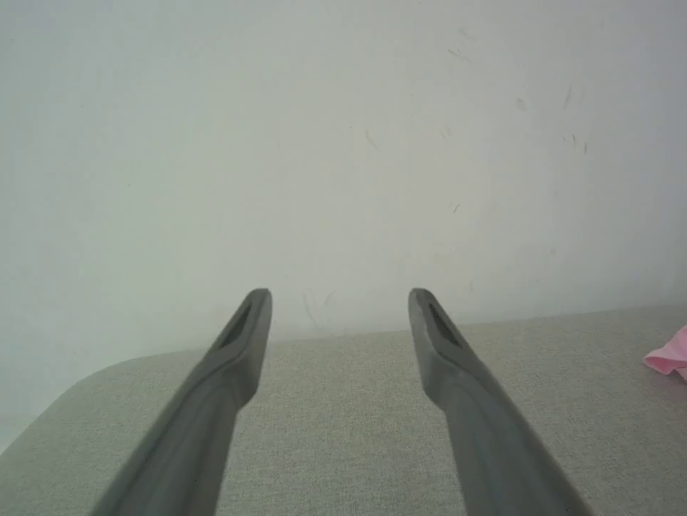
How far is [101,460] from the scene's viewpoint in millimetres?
303

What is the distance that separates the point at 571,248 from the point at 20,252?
0.830 meters

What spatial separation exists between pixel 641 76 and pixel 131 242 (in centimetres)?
73.4

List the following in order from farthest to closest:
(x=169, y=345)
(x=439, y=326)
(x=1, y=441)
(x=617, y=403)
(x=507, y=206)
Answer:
1. (x=1, y=441)
2. (x=169, y=345)
3. (x=507, y=206)
4. (x=617, y=403)
5. (x=439, y=326)

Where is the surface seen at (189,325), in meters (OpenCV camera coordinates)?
(-0.251, 0.109, 0.579)

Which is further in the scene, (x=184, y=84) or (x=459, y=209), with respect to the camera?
(x=459, y=209)

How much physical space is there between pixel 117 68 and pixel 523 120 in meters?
0.514

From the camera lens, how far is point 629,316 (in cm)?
38.0

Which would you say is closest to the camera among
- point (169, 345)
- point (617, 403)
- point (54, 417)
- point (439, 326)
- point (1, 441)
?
point (439, 326)

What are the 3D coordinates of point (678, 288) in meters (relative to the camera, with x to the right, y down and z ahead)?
(0.553, 0.051, 0.546)

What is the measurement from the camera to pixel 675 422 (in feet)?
0.804

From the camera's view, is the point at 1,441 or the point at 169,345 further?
the point at 1,441

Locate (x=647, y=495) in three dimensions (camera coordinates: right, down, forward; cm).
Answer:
(18.7, 14.7, 20.3)

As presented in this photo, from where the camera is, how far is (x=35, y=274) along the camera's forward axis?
53.4cm

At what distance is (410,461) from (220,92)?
44.2cm

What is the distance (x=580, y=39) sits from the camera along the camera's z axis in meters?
0.405

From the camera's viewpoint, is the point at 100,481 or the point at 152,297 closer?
the point at 100,481

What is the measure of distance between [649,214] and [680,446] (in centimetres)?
40.2

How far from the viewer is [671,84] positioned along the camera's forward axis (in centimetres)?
42.6

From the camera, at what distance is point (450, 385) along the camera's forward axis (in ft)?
0.243

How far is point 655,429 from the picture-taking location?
24.2 centimetres

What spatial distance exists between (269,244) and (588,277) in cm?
49.9

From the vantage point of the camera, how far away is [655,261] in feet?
1.732
